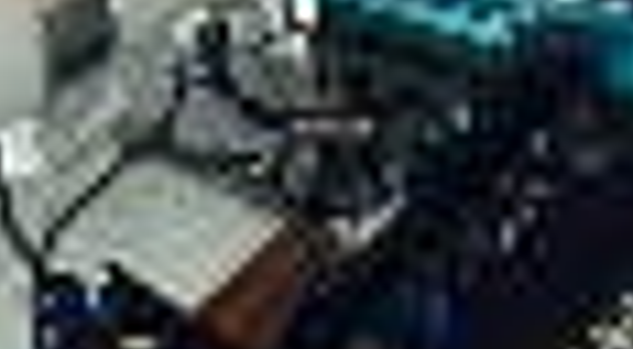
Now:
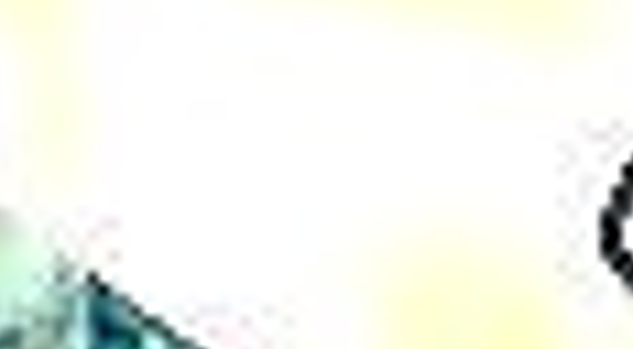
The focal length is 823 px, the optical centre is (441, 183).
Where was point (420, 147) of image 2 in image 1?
out of view
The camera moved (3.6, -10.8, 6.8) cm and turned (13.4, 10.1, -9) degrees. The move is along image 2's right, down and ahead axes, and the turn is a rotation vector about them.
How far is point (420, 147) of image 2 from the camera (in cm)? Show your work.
Match in image 1: out of view, so can't triangulate
Estimated depth ≈ 20.9 cm
